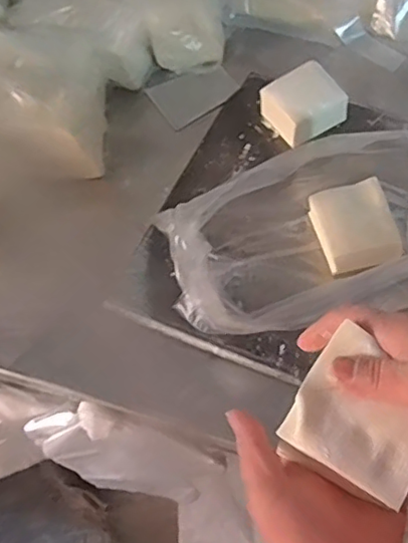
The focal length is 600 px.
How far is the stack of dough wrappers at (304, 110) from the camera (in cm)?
71.7
